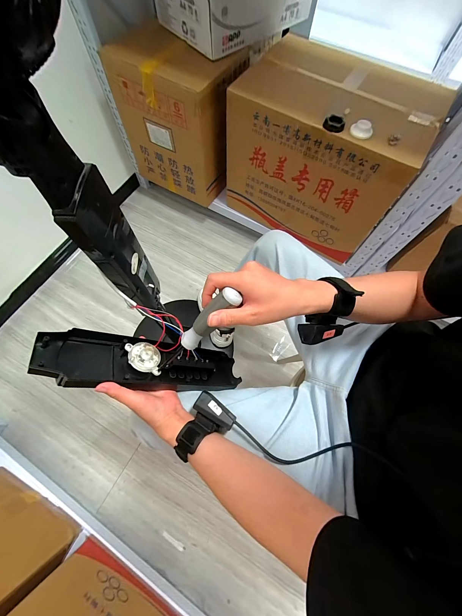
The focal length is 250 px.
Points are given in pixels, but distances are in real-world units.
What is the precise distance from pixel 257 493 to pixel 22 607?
1.753 ft

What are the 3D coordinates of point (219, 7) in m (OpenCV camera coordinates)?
(-0.033, -0.853, 0.700)

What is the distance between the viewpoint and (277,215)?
101.7 centimetres

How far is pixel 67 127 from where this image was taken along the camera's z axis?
3.564 feet

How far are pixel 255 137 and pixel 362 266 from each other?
616mm

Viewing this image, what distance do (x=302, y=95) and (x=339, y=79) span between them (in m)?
0.138

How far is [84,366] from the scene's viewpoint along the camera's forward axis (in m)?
0.374

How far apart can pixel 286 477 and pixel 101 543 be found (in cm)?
70.9

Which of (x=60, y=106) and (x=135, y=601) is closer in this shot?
(x=135, y=601)

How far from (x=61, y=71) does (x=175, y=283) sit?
35.13 inches

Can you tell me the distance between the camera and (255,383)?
99.3cm

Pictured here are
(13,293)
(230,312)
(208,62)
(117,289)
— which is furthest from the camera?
(13,293)

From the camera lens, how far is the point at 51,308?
3.699ft

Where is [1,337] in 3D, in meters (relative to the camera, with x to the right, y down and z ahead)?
(-0.991, 0.128, 1.064)

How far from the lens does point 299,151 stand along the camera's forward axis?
0.749 m

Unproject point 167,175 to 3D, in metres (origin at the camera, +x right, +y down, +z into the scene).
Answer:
(-0.295, -0.615, 1.140)

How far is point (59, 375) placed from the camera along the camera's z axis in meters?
0.322

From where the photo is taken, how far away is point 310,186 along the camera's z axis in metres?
0.823

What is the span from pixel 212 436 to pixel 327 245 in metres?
0.868

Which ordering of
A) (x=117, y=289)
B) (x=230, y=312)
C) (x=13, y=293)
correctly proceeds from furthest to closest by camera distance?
1. (x=13, y=293)
2. (x=117, y=289)
3. (x=230, y=312)

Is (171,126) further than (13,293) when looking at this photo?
No

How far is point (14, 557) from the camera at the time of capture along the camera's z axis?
0.513 meters

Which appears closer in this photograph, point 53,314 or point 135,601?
point 135,601
